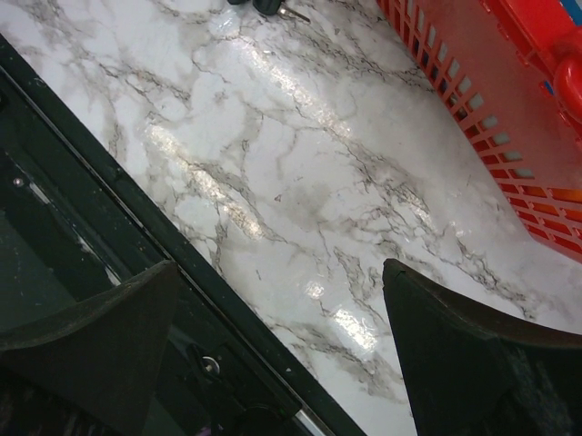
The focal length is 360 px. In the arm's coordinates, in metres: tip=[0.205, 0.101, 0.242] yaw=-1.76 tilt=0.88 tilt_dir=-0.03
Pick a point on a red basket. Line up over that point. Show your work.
Red basket: at (492, 54)
Where the gripper would land: (329, 237)
Error right in the picture ≈ 0.104 m
Error up in the picture ≈ 0.105 m
Picture right, in the arm's axes = (cos(yaw), sin(yaw)) = (cos(-1.76), sin(-1.76)) = (-0.188, -0.982)
Picture up, in the arm's axes = (-sin(yaw), cos(yaw)) = (0.982, -0.188)
Move = error right × picture right + error up × picture up = 0.104 × (-0.188, -0.982) + 0.105 × (0.982, -0.188) = (0.084, -0.122) m
Goal = tip + move = (0.205, 0.101) + (0.084, -0.122) = (0.289, -0.021) m
Length of the move = √(0.084² + (-0.122)²) = 0.148 m
Lined up to begin with (within 0.02 m)? 0.148 ≥ 0.02, so no
